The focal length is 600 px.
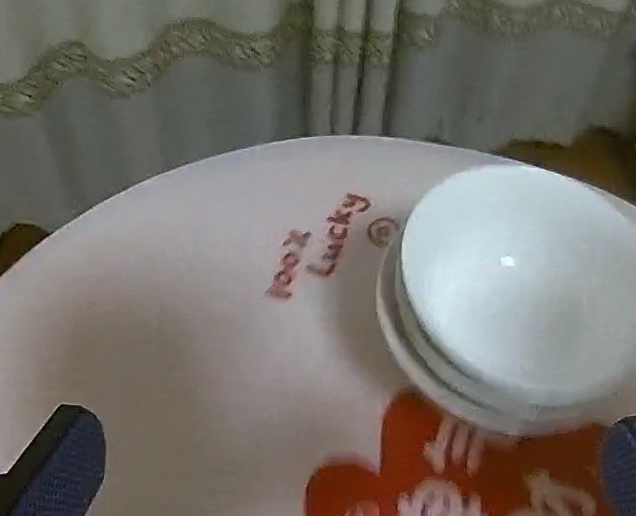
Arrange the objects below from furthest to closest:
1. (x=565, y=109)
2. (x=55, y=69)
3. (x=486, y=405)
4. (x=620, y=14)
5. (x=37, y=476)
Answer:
(x=565, y=109), (x=620, y=14), (x=55, y=69), (x=486, y=405), (x=37, y=476)

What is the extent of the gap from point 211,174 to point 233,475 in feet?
0.645

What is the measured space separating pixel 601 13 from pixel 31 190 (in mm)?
1201

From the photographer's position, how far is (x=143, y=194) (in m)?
0.375

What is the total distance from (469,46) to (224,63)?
0.481 m

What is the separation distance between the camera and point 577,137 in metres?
1.408

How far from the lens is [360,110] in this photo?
3.641 ft

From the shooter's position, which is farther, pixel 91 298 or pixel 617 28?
pixel 617 28

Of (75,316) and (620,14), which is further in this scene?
(620,14)

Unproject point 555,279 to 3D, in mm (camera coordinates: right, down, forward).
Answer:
(120, 11, 291)

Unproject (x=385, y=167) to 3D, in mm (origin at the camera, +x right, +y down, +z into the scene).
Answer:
(44, -59, 395)

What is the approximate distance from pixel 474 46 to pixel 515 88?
17.6cm

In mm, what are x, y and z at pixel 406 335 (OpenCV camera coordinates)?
(41, 36, 277)

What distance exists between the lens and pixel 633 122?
1.374m

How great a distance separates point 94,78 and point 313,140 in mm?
672

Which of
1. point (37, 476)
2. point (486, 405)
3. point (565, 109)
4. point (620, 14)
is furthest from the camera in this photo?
point (565, 109)

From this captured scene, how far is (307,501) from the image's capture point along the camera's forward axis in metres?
0.263

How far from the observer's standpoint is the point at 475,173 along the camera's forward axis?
1.007ft

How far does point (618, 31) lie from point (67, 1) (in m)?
1.093

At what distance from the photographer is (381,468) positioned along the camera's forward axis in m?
0.274

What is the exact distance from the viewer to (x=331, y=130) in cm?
113.0

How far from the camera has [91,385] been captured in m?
0.294
